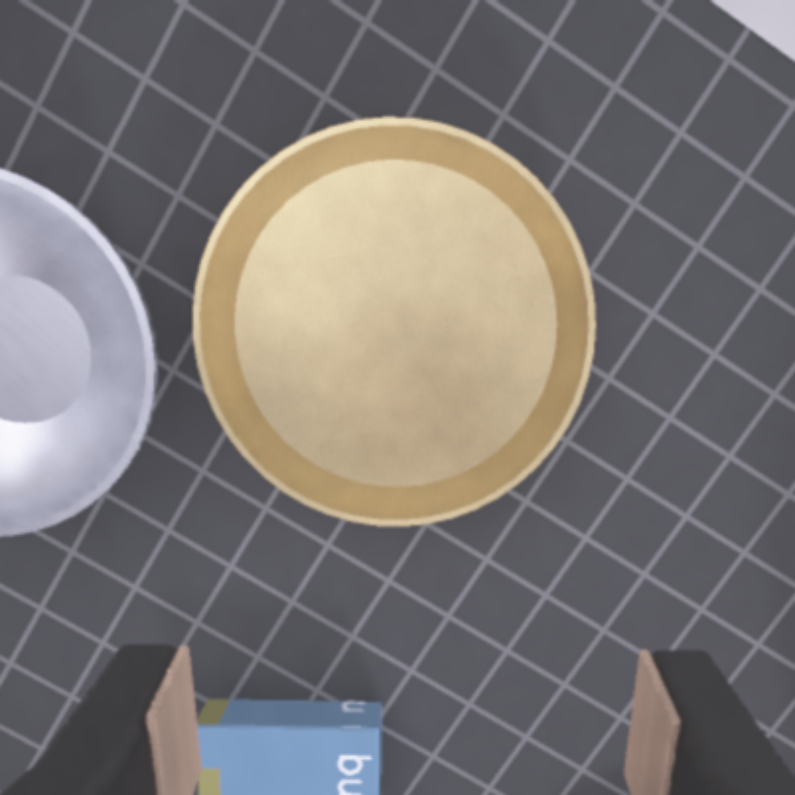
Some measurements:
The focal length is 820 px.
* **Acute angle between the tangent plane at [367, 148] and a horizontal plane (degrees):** 61
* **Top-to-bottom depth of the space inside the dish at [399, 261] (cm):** 1.5
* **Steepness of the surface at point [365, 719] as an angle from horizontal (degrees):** 88
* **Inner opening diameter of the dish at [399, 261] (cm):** 11.5
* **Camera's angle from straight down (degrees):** 8
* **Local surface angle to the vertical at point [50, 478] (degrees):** 49
